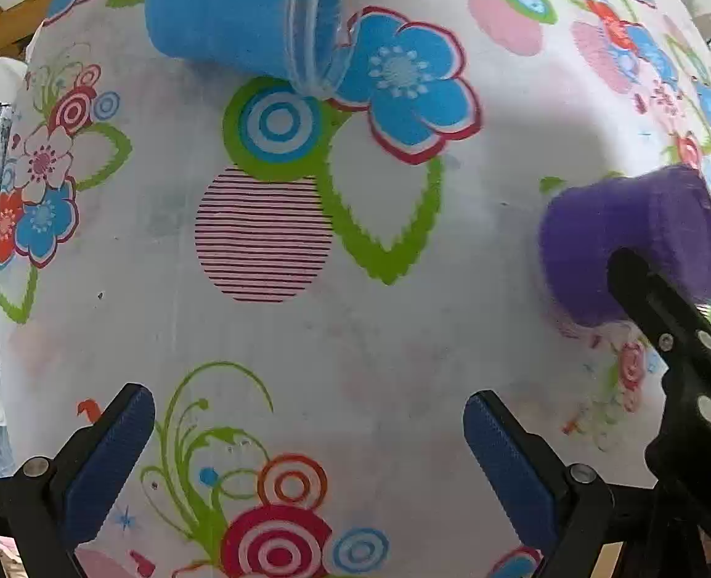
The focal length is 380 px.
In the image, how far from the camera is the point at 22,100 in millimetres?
133

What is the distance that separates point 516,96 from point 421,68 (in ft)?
0.185

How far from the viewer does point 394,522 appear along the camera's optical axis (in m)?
0.152

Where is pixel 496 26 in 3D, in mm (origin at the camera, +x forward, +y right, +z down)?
(180, 93, -158)

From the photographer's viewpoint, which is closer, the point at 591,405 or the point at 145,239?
the point at 145,239

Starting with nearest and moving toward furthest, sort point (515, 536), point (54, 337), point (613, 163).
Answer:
point (54, 337), point (515, 536), point (613, 163)

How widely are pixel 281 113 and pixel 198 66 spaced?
0.052m

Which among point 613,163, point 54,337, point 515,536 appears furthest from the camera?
point 613,163

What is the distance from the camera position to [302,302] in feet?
0.501

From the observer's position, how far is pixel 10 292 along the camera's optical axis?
129mm

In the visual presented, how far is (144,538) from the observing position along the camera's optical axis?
13.2 centimetres

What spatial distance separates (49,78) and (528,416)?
0.316 meters

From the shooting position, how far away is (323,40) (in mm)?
156

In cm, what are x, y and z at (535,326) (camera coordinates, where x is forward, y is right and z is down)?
(16.9, 8.7, 1.8)

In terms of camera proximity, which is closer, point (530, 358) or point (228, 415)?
point (228, 415)

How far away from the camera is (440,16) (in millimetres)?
174

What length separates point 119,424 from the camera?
3.21 inches

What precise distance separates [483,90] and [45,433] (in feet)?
0.934

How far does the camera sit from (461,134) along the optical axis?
0.555 ft

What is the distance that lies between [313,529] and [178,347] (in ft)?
0.334

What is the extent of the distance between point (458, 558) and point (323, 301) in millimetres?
152

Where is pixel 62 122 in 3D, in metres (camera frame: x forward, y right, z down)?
(0.138, -0.149, -0.087)
